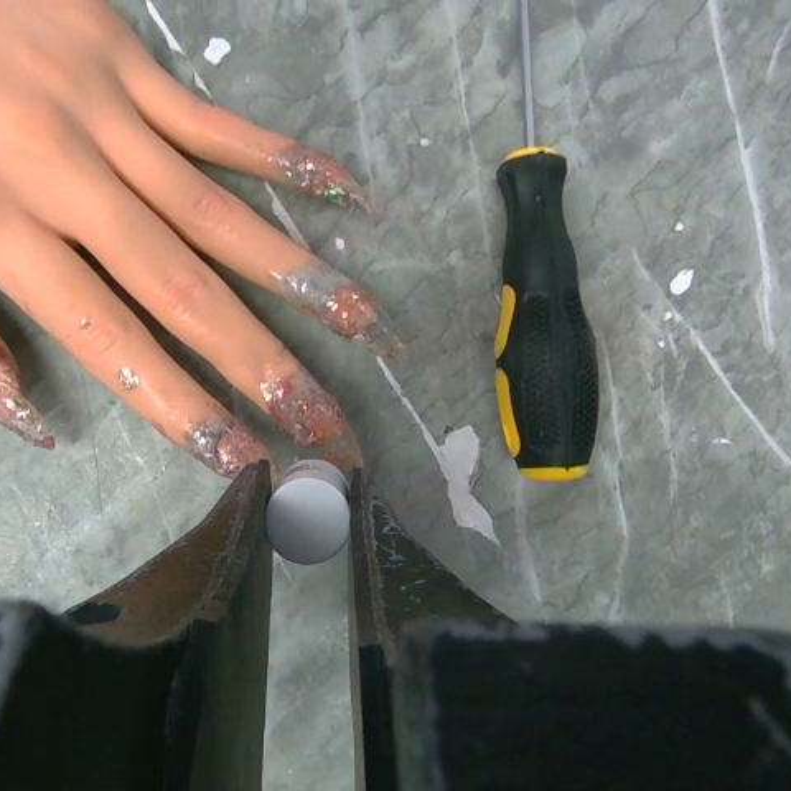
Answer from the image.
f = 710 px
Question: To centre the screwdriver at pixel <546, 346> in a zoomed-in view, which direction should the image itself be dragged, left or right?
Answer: Left

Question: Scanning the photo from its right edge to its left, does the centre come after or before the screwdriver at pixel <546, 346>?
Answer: After

